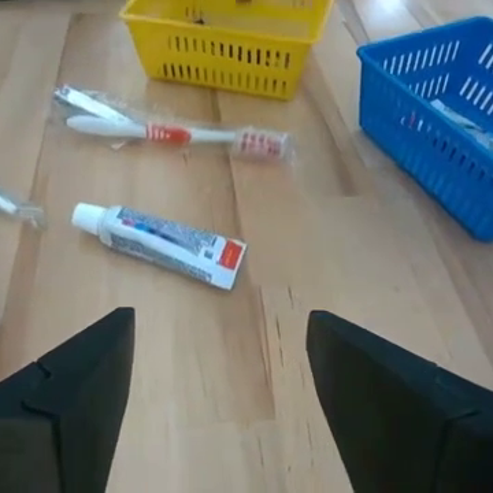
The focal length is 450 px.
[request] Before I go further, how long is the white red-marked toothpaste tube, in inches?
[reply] Around 4.0 inches, longest side.
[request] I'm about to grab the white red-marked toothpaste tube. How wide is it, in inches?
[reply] Probably around 1.0 inches.
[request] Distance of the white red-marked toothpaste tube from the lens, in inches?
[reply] It's roughly 9.9 inches from the lens.
